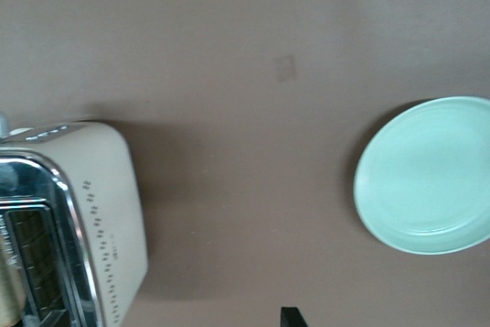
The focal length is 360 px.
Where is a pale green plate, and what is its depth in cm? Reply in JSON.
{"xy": [421, 180], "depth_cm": 44.0}
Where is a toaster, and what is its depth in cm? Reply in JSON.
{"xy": [54, 187], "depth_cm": 30.9}
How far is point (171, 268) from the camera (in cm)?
53.6
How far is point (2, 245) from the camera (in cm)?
33.6
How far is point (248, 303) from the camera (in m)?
0.539
